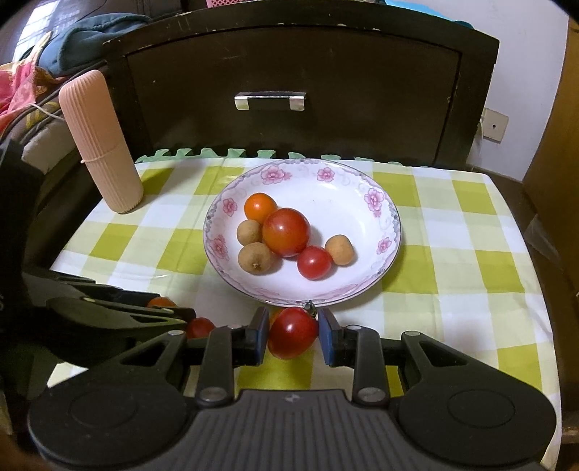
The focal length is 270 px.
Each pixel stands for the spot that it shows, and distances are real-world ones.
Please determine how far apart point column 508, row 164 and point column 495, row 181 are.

Approx. 3.1 in.

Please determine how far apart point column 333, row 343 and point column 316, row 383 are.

Approx. 4.3 in.

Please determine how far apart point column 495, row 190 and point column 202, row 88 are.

Approx. 17.1 in.

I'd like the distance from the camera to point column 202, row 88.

Approx. 12.2 in.

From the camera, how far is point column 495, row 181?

Approx. 26.6 in.

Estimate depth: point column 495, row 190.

Approx. 11.6 in.

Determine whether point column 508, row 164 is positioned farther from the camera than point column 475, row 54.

Yes.

